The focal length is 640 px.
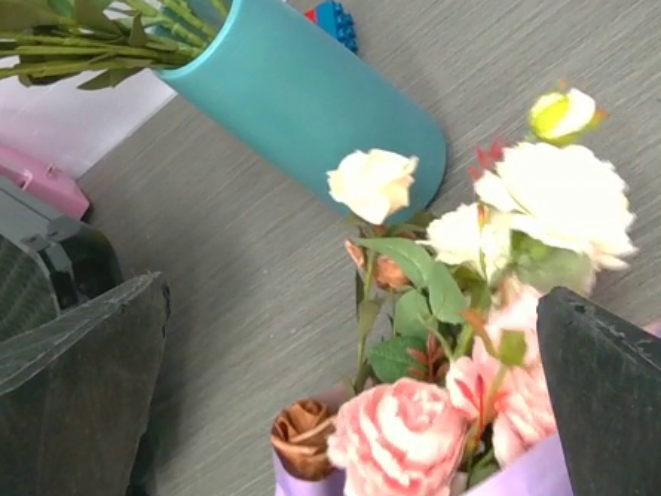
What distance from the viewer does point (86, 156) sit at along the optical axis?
2.443 feet

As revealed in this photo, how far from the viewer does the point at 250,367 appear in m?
0.521

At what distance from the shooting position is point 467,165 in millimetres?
463

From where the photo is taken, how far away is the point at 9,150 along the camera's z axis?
706mm

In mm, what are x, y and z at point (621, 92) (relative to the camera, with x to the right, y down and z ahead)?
(194, -103, 413)

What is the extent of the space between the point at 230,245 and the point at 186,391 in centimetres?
13.0

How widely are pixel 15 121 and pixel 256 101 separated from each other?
0.461 m

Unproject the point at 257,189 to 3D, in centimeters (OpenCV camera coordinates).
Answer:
(-6.4, -5.3, 58.1)

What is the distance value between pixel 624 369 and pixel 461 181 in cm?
37.2

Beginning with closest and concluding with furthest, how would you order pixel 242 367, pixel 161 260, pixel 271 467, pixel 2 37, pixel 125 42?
pixel 2 37 < pixel 125 42 < pixel 271 467 < pixel 242 367 < pixel 161 260

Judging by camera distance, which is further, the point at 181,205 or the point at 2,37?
the point at 181,205

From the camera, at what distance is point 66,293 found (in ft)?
1.313

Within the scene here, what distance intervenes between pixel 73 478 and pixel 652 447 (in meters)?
0.090

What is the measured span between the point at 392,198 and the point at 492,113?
0.162 metres

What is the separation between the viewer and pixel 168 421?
554mm

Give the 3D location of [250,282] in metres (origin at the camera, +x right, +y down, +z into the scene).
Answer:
(-0.067, 0.029, 0.549)

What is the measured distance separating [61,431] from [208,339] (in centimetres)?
46.2

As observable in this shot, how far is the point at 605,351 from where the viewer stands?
0.107 meters

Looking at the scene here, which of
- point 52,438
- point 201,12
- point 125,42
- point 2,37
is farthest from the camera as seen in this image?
point 201,12

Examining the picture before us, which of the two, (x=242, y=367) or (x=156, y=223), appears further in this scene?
(x=156, y=223)

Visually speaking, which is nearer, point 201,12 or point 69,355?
point 69,355

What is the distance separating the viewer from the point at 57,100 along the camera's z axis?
688 millimetres

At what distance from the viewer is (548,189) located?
11.38 inches
